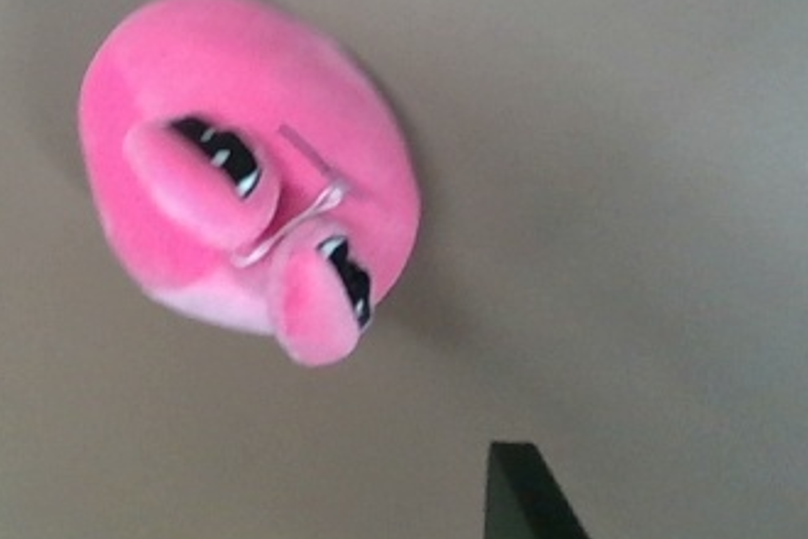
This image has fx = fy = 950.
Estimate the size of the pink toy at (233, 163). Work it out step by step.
Physical span ≈ 18.0 cm
Edges: (81, 95), (412, 243)
Span in pixels = √((412 - 81)² + (243 - 95)²) = 363 px
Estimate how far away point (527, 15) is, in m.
0.50
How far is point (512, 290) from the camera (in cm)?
54.3
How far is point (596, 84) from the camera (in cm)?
50.8
